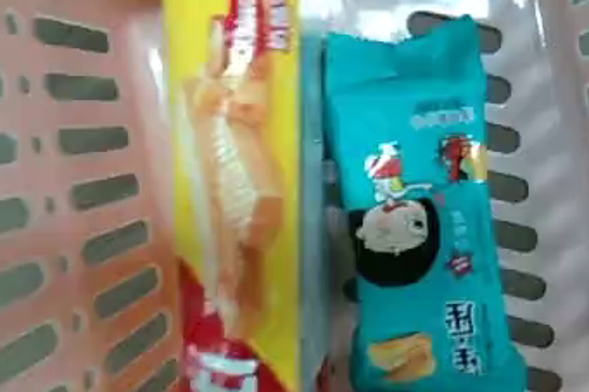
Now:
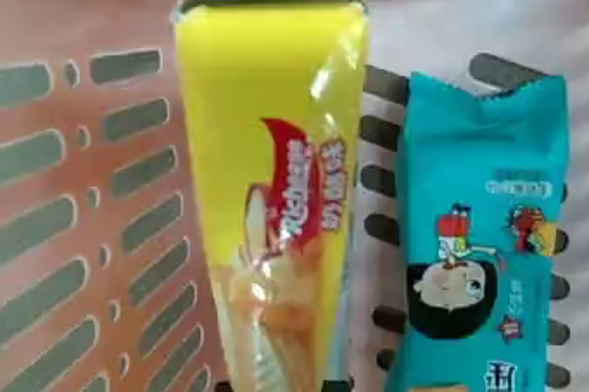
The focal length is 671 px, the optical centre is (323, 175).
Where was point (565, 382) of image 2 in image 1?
[549, 341]
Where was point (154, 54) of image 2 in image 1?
[102, 34]
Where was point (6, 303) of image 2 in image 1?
out of view
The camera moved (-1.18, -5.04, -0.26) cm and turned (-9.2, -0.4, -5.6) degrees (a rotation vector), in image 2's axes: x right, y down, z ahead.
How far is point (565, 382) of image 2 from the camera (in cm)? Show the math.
In image 1: (549, 341)
Lens distortion: small
Corrected for the turn = (549, 341) rotated by (9.2, 0.4, 5.6) degrees = (536, 251)
Disparity in y = 251 - 382 = -131 px
Pixels from centre = 251 - 175 = 76 px
Depth = (focal length · move down - pixels from centre · move ahead) / disparity = (671 · (-5.04) - 76 · (-0.26)) / (-131) = (-3381.84 - (-19.76)) / (-131) = -3362.08 / (-131) = 25.7 cm
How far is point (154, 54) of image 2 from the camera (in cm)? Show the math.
In image 1: (102, 34)
Lens distortion: small
Corrected for the turn = (102, 34) rotated by (9.2, 0.4, 5.6) degrees = (117, -105)
Disparity in y = -105 - 54 = -159 px
Pixels from centre = -105 - 175 = -280 px
Depth = (focal length · move down - pixels from centre · move ahead) / disparity = (671 · (-5.04) - (-280) · (-0.26)) / (-159) = (-3381.84 - 72.8) / (-159) = -3454.64 / (-159) = 21.7 cm
